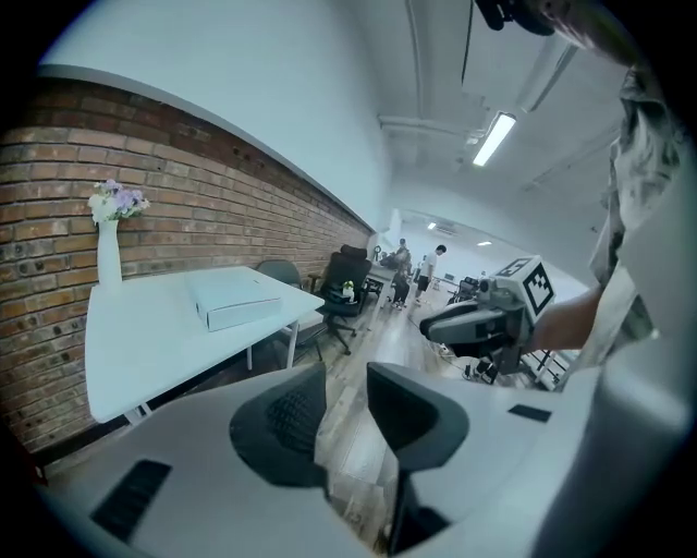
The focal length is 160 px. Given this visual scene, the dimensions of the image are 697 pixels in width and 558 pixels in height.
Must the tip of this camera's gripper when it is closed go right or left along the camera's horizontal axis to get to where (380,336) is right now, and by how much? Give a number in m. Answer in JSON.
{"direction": "right", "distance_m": 0.423}

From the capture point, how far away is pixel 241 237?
2.868ft

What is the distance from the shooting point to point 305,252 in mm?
1576

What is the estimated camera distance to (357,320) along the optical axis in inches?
94.64

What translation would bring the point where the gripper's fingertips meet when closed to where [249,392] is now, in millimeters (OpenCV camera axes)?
(-54, -1, -49)

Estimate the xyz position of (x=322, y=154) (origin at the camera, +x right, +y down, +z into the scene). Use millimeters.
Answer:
(-205, -984, 1092)

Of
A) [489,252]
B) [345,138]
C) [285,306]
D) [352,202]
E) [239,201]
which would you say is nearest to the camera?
[285,306]

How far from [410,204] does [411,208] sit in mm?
106

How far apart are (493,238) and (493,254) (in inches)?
29.27

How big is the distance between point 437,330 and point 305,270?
1.61 metres

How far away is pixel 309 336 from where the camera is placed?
107.7cm

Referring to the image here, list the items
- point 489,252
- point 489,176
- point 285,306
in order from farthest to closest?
1. point 489,252
2. point 489,176
3. point 285,306

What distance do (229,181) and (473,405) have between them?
1087 mm

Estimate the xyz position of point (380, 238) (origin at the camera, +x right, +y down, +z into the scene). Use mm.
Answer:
(761, -1024, 3881)

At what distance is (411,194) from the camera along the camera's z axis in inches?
132.70

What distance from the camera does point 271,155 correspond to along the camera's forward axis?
0.78 m

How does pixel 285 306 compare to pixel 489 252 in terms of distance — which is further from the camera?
pixel 489 252

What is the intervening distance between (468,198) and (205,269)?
4.36 meters

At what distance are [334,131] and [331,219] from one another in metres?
0.93

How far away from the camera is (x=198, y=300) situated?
1.207 ft

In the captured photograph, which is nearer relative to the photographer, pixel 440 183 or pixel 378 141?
pixel 378 141

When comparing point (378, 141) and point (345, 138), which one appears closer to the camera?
point (345, 138)

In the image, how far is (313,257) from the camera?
174.9 centimetres

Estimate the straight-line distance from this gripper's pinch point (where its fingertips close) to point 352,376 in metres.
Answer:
1.49

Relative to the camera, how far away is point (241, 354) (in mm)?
1121

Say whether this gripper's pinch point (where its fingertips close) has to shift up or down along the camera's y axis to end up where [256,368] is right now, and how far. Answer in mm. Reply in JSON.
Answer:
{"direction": "down", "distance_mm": 649}

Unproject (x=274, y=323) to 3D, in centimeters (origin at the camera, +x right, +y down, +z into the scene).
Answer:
(-24.2, 14.0, 50.1)
